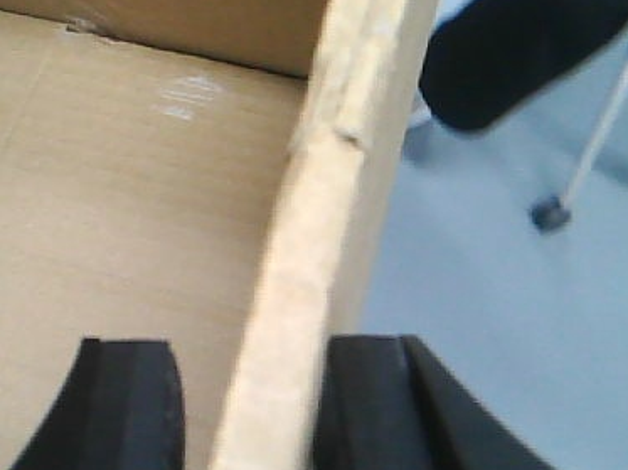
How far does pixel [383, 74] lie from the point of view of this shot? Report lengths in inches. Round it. 5 in
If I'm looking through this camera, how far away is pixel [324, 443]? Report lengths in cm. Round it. 10 cm
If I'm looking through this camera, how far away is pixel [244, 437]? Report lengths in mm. 98 mm
